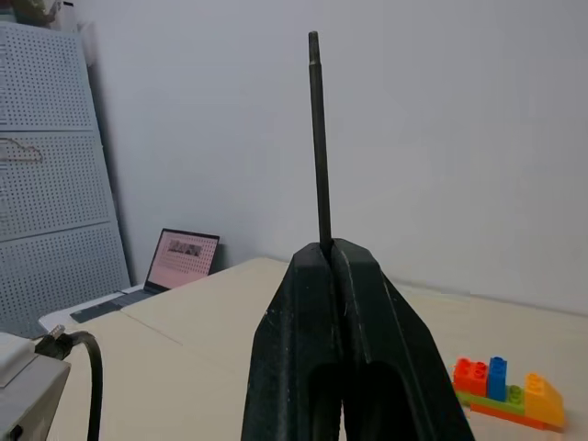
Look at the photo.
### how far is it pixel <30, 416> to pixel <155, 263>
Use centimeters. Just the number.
103

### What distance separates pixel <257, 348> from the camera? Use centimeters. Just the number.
6

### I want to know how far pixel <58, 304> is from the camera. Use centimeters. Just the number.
118

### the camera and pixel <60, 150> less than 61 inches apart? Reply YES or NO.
YES

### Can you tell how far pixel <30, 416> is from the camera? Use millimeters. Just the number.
127

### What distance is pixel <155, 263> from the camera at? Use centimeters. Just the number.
111

